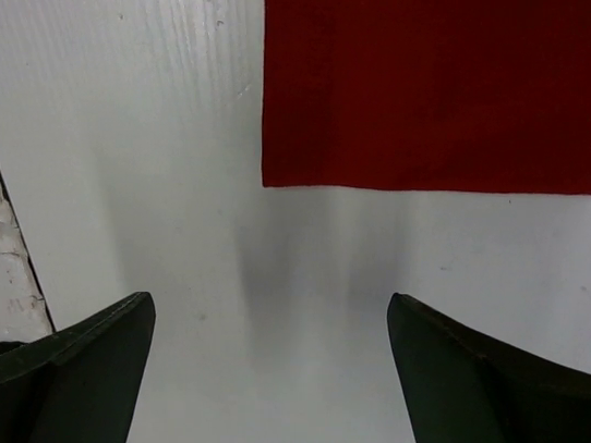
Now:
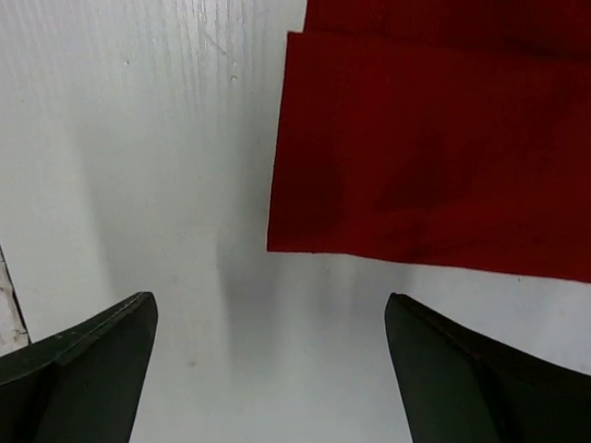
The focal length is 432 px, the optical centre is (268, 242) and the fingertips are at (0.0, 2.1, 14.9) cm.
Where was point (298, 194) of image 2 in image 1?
[289, 127]
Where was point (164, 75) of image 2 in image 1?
[155, 26]
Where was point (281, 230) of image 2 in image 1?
[275, 164]
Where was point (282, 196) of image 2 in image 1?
[274, 130]
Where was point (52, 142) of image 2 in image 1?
[57, 103]
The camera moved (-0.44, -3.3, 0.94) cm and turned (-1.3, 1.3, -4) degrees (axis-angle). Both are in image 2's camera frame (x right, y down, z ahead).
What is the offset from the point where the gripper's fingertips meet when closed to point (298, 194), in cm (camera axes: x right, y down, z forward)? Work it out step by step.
Same point in image 1: (289, 127)
Lens distortion: small
Without the rotation = (289, 127) rotated by (1.3, -1.3, 4) degrees = (288, 118)
Parallax in y = 118 − 194 = -76 px
Pixels from centre = 118 − 242 = -124 px
Depth = (focal length × move down − pixels from centre × move ahead) ÷ parallax = (432 × (-3.3) − (-124) × 0.94) ÷ (-76) = (-1425.6 − (-116.56)) ÷ (-76) = -1309.04 ÷ (-76) = 17.2 cm
Right of the camera = (x − centre x) × depth ÷ focal length = (298 − 268) × 17.2 ÷ 432 = 1.2 cm
Down from the camera = (y − centre y) × depth ÷ focal length = (194 − 242) × 17.2 ÷ 432 = -1.9 cm
Offset = (right, down, depth) − fingertips = (1.2, -1.9, 17.2) − (0.0, 2.1, 14.9) = (1.2, -4.0, 2.3) cm
Between the fingers? no
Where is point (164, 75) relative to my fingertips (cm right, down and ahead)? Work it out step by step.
Same point in image 1: (155, 26)
Lens distortion: small
Without the rotation = (155, 26) rotated by (1.3, -1.3, 4) degrees = (159, 4)
Parallax in y = 4 − 75 = -71 px
Pixels from centre = 4 − 242 = -238 px
Depth = (focal length × move down − pixels from centre × move ahead) ÷ parallax = (432 × (-3.3) − (-238) × 0.94) ÷ (-71) = (-1425.6 − (-223.72)) ÷ (-71) = -1201.88 ÷ (-71) = 16.9 cm
Right of the camera = (x − centre x) × depth ÷ focal length = (164 − 268) × 16.9 ÷ 432 = -4.1 cm
Down from the camera = (y − centre y) × depth ÷ focal length = (75 − 242) × 16.9 ÷ 432 = -6.5 cm
Offset = (right, down, depth) − fingertips = (-4.1, -6.5, 16.9) − (0.0, 2.1, 14.9) = (-4.1, -8.6, 2.0) cm
Between the fingers? no
